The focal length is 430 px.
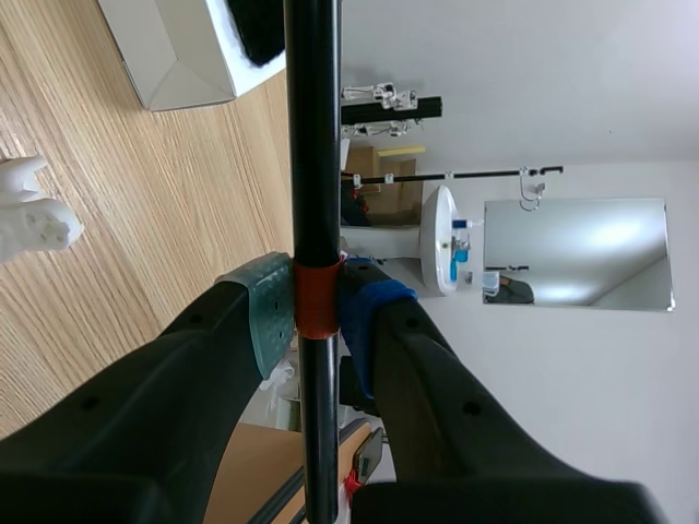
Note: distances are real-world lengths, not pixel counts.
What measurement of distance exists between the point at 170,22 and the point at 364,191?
7.223ft

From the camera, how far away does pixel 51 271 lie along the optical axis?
0.813 feet

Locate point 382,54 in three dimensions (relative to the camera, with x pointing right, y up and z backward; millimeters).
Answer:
(110, 855, -1766)

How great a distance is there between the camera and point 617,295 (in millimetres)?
2171

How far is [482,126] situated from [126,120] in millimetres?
2098

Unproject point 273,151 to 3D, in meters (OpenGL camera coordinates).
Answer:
(-0.095, 0.125, -0.493)

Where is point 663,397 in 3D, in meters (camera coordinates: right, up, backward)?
(1.464, -0.660, -2.008)

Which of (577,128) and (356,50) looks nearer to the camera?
(356,50)

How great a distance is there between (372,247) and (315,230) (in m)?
2.257

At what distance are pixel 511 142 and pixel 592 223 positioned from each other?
621 mm

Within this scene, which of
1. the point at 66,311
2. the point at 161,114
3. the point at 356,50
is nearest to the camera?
the point at 66,311

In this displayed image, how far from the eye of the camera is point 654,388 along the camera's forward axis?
202.7cm

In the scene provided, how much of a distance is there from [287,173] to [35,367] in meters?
0.347

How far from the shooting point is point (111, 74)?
0.283 m

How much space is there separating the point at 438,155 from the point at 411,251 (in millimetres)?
593

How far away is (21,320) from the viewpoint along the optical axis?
232 mm

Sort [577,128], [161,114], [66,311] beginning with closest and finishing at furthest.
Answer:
[66,311] < [161,114] < [577,128]

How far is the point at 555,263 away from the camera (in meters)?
2.291

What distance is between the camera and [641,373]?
205.8cm

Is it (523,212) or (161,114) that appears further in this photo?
(523,212)

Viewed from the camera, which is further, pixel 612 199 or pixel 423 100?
pixel 612 199

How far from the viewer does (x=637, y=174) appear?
2.277m

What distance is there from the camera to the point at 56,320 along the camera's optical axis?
25.2 centimetres
